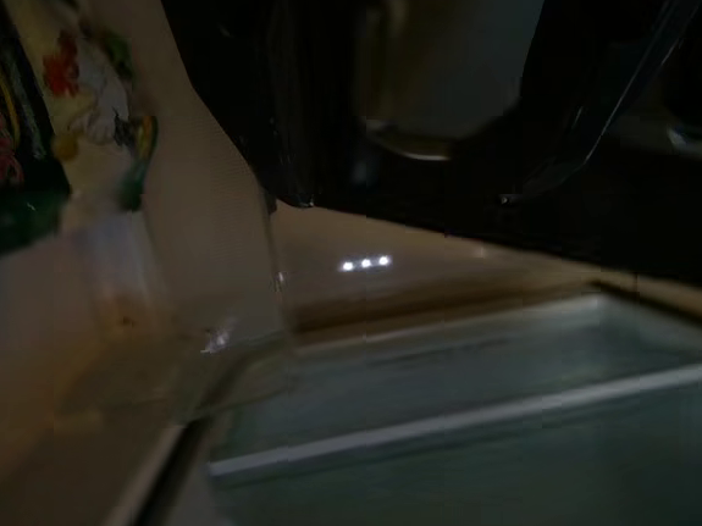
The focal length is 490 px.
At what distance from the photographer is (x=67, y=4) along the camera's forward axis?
0.795 ft

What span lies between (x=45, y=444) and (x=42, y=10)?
0.197 meters

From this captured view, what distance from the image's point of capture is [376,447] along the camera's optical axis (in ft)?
1.292

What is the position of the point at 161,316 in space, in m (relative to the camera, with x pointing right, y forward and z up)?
(-0.122, 0.315, -0.035)

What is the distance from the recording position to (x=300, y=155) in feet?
0.278

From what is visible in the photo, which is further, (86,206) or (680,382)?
(680,382)

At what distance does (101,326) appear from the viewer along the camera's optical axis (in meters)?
0.287

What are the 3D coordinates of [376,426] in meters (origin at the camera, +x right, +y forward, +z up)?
(0.022, 0.402, -0.136)

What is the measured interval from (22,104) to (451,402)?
36.6 centimetres

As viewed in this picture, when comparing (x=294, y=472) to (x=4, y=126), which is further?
(x=294, y=472)

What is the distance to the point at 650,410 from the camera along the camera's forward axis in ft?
1.379

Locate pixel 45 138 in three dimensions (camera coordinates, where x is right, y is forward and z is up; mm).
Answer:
(-137, 219, 56)

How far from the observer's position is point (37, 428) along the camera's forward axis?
8.63 inches

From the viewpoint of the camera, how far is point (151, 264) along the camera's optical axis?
0.309 m

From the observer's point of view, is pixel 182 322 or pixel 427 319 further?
pixel 427 319

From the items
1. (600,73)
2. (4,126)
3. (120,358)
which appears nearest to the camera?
(600,73)

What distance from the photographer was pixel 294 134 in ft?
0.260

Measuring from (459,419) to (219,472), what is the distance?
0.645 feet

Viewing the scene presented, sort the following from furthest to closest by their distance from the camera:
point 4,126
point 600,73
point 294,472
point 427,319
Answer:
point 427,319 → point 294,472 → point 4,126 → point 600,73

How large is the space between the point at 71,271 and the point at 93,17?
13.5 centimetres

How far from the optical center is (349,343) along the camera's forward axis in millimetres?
599

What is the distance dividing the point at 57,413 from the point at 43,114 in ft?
0.459

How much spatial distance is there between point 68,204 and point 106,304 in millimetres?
81
